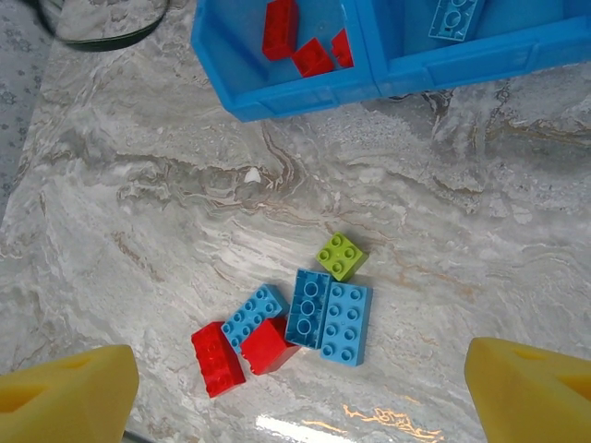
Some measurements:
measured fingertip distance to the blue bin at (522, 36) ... 272 mm.
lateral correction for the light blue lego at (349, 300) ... Right.
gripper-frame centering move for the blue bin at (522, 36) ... Right by 155 mm, then up by 83 mm.
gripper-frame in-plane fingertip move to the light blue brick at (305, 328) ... Right by 7 mm, then down by 144 mm.
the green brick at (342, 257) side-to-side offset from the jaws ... Right by 38 mm.
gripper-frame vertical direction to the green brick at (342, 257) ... Down.
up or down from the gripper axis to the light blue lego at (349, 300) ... Down.
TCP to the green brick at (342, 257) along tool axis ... 196 mm.
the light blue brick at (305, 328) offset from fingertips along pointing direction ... 174 mm.
